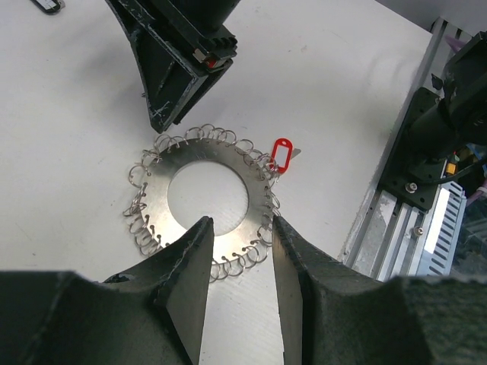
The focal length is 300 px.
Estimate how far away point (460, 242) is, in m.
0.367
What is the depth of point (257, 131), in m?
0.365
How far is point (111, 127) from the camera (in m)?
0.329
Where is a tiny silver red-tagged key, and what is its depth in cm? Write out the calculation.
Location: (283, 146)
Edge pixels: (272, 153), (290, 157)
Apparent size = sqrt((290 - 272)^2 + (157 - 153)^2) = 18 px
True size ≈ 2.3 cm
Distance from the camera = focal length * true size / apparent size = 300 * 2.3 / 18 = 38.3 cm
